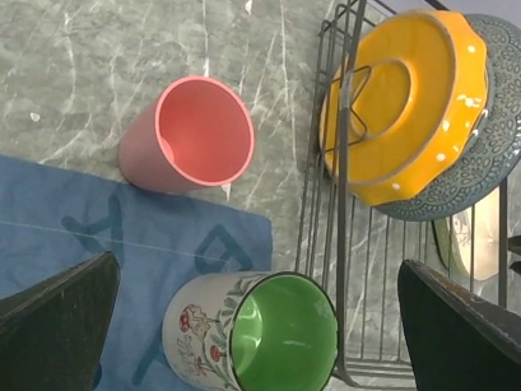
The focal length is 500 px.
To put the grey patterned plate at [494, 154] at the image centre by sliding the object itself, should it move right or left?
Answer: left
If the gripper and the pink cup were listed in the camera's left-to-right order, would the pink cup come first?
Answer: yes
